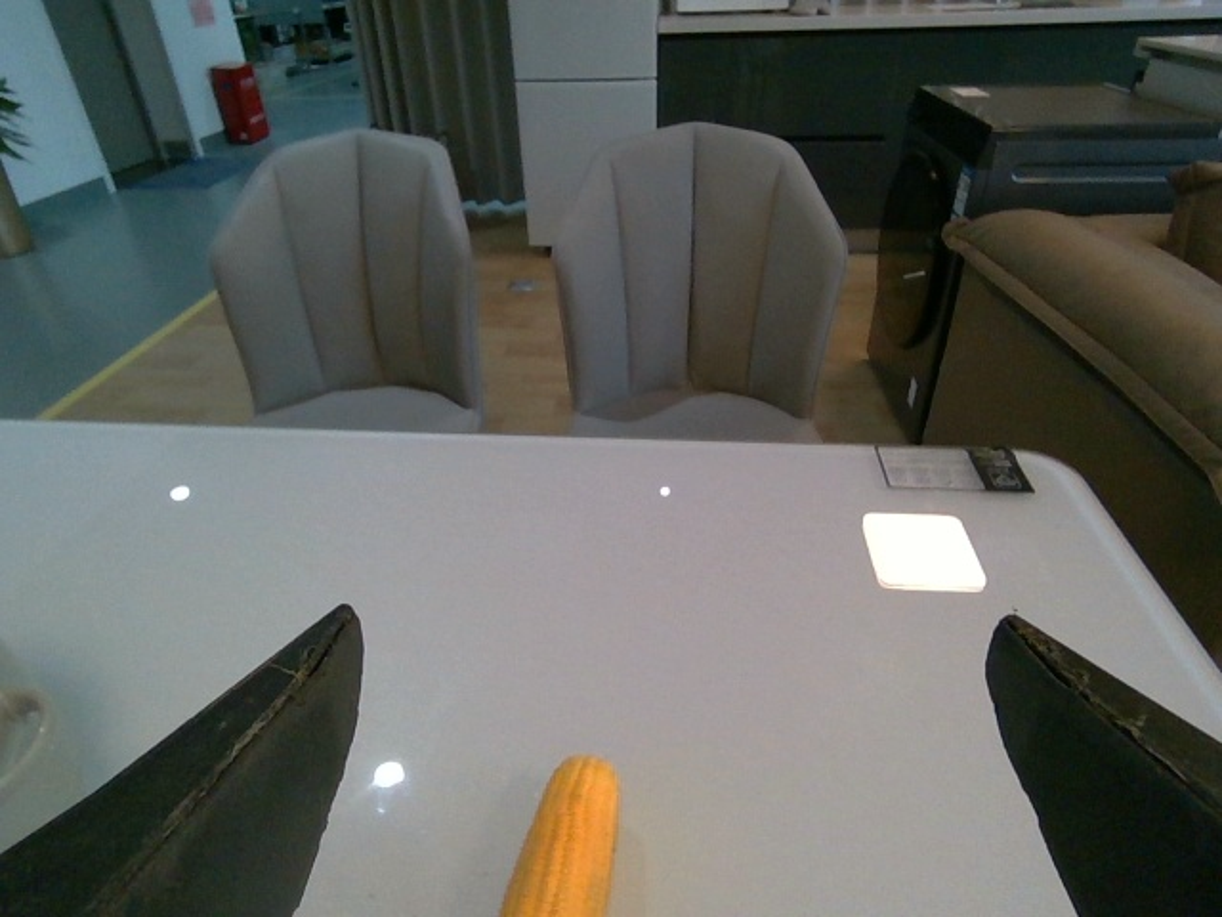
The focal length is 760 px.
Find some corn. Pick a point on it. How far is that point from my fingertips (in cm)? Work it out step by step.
Where the fingertips would meet: pixel (671, 638), depth ≈ 10.0 cm
Corn: pixel (568, 849), depth ≈ 36.8 cm
Ahead = object depth - fingertip depth = 36.8 - 10.0 = 26.8 cm
Right of the fingertips ≈ -2.9 cm
Down from the fingertips ≈ 16.3 cm
Total distance = √(ahead² + right² + down²) = √(26.8² + (-2.9)² + 16.3²) = 31.5 cm
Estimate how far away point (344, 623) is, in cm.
9.4
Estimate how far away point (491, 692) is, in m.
0.525
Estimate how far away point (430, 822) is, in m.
0.439
